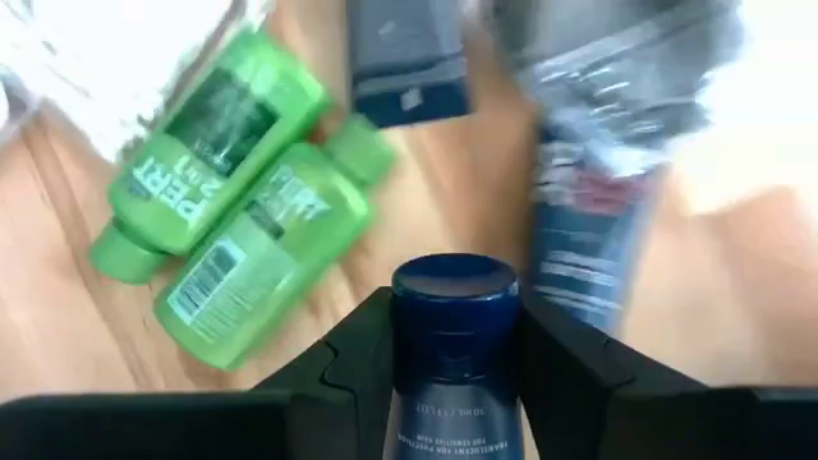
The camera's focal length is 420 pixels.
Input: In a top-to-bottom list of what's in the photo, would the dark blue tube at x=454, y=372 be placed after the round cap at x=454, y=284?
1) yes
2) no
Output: 1
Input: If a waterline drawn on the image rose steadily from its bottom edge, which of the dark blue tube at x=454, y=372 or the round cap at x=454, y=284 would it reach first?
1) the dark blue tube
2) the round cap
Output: 1
